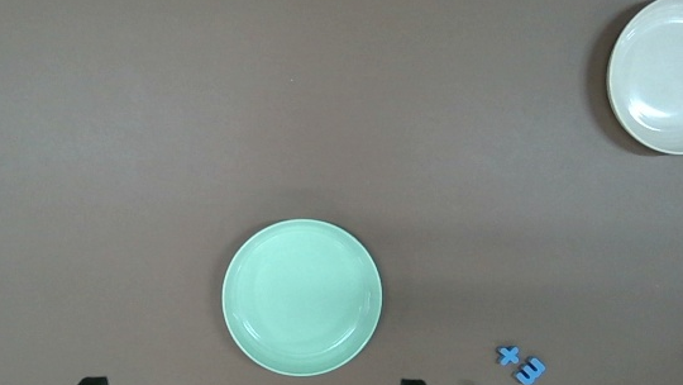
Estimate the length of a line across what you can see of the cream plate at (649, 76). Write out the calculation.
Physical span ≈ 16.9 cm
Edges: (645, 6), (645, 146)
Span in pixels = 146 − 6 = 140 px
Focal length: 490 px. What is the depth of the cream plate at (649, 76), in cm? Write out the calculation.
Distance from the camera = focal length × physical span ÷ span in pixels = 490 × 16.9 ÷ 140 = 59.1 cm
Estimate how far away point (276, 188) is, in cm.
62.6
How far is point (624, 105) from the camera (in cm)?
61.3
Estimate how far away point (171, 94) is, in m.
0.611
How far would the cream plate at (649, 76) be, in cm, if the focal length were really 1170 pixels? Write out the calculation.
Distance from the camera = focal length × physical span ÷ span in pixels = 1170 × 16.9 ÷ 140 = 141.2 cm
